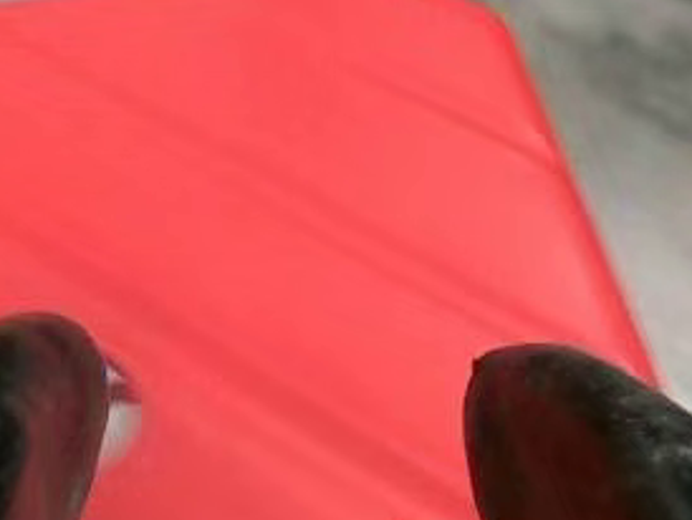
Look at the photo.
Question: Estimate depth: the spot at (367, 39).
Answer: Approximately 27.8cm.

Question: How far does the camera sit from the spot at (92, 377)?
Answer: Approximately 9.9cm.

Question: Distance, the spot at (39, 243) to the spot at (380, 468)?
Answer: Approximately 9.7cm.

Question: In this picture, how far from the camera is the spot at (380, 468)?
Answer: Approximately 20.9cm.

